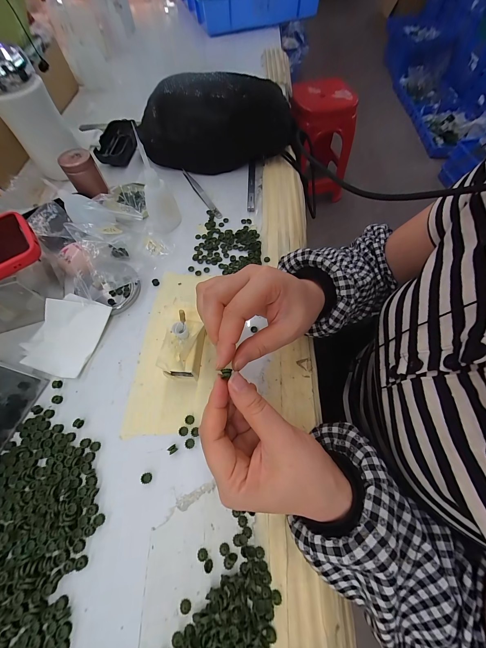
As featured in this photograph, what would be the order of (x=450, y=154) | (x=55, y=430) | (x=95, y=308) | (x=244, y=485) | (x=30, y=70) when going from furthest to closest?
(x=450, y=154) → (x=30, y=70) → (x=95, y=308) → (x=55, y=430) → (x=244, y=485)

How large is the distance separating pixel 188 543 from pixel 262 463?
0.11m

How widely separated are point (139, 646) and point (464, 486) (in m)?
0.26

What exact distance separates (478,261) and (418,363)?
9.1cm

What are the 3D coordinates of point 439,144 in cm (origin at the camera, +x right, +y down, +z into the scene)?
(132.4, -120.6, 161.6)

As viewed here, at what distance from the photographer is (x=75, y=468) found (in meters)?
0.22

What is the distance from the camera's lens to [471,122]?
5.255 ft

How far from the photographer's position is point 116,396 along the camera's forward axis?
257mm

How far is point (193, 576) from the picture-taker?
194 mm

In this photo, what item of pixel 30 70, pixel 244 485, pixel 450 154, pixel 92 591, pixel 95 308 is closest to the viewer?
pixel 244 485

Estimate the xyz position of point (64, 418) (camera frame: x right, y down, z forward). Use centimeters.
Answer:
(-18.4, 9.8, 24.7)

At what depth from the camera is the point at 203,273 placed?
32.4 centimetres

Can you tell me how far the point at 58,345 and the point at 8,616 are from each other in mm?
218

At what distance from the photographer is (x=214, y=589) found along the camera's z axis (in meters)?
0.19

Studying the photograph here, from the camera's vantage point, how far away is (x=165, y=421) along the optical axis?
0.801 feet

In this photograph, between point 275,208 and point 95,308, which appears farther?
point 275,208

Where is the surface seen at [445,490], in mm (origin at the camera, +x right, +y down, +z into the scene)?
(147, 121, 174)

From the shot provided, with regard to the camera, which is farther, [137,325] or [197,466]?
[137,325]

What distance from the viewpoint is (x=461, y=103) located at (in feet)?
5.82

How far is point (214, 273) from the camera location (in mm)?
325

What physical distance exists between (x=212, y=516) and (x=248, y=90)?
51.5 centimetres

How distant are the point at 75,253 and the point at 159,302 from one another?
0.13 meters

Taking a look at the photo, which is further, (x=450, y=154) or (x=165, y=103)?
(x=450, y=154)
